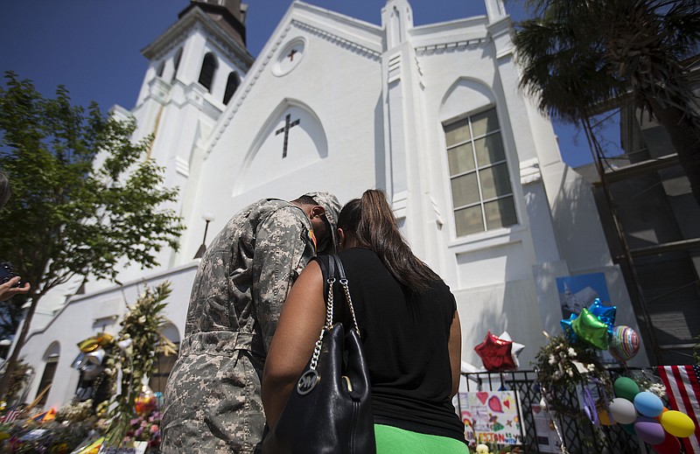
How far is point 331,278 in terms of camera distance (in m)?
1.13

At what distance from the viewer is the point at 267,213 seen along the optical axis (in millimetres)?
1653

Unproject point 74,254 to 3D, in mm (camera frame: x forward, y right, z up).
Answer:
(8602, -6675, -679)

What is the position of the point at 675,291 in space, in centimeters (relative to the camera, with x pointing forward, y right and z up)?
(688, 631, -126)

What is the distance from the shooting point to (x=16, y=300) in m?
17.3

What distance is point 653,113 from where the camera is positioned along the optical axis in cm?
604

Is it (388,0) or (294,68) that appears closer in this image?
(388,0)

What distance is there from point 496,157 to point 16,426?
33.9 ft

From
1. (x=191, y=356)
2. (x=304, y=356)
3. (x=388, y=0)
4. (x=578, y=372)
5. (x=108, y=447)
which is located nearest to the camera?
(x=304, y=356)

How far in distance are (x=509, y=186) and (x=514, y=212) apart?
2.17 ft

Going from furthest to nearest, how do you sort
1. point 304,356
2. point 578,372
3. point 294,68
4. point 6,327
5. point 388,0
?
point 6,327, point 294,68, point 388,0, point 578,372, point 304,356

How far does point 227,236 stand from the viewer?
1.68 metres

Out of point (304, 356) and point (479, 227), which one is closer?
point (304, 356)

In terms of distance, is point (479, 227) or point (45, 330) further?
point (45, 330)

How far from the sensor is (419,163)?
885 cm

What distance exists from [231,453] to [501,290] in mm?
6982

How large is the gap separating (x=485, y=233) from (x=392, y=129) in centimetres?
358

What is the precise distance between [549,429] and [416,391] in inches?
198

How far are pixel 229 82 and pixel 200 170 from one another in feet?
36.6

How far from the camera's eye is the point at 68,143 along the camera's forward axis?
9.05 metres

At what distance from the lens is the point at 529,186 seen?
741 cm

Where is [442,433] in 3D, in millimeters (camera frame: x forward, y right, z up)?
(1026, 267, -598)

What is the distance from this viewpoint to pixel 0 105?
7652 millimetres
